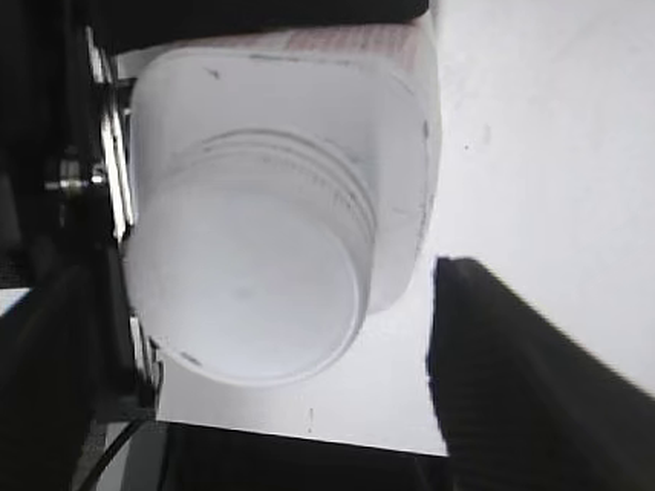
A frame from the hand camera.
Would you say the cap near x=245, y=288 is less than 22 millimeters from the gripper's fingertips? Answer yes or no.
yes
